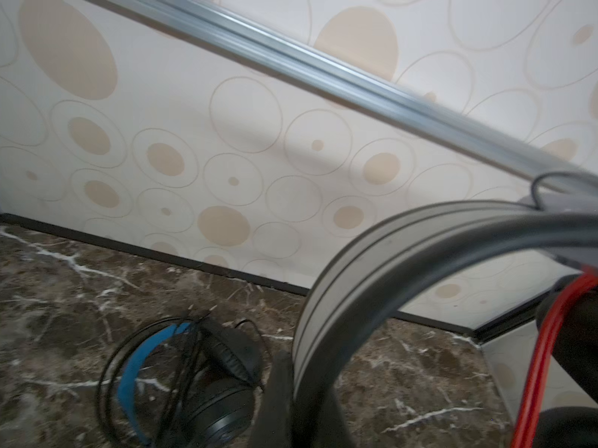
lens-to-spot at (199, 22) distance	27 centimetres
the spot at (245, 53) z distance from camera	28 centimetres
distance the spot at (69, 204) to the spot at (83, 111)	20 centimetres
camera range gap the spot at (283, 331) over the spot at (90, 155)	11 centimetres
3D dist the spot at (90, 155) to the spot at (199, 22)	29 centimetres
